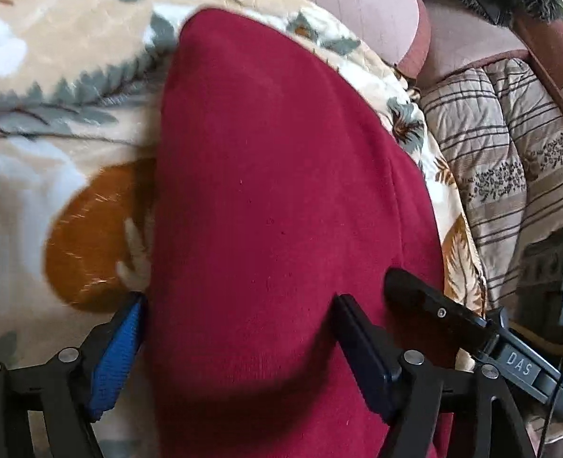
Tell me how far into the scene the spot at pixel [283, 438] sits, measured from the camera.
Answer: Roughly 0.087 metres
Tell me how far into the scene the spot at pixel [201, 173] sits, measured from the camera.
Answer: Roughly 0.105 metres
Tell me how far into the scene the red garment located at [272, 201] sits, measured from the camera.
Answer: Roughly 0.109 metres
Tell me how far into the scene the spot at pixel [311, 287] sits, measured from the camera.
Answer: Roughly 0.108 metres
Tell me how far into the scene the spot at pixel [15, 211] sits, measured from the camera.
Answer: Roughly 0.089 metres
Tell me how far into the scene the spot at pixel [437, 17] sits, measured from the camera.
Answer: Roughly 0.469 metres
